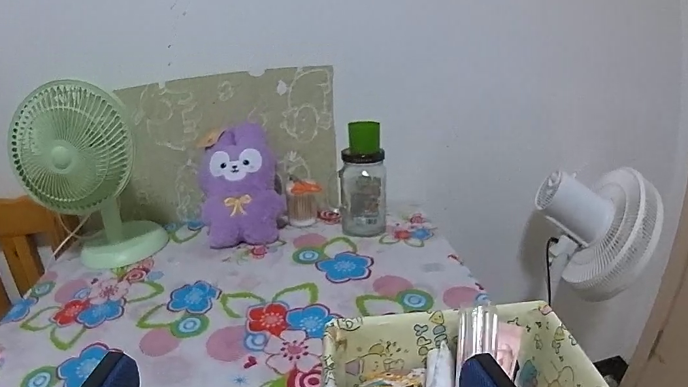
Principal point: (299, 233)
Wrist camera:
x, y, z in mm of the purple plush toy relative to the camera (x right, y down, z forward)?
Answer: (-103, -116, 670)
